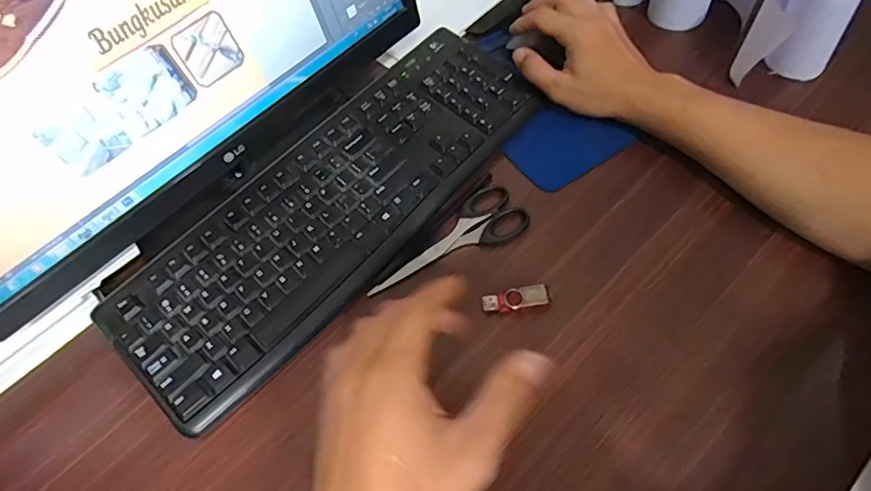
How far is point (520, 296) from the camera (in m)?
0.404
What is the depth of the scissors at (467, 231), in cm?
44.6
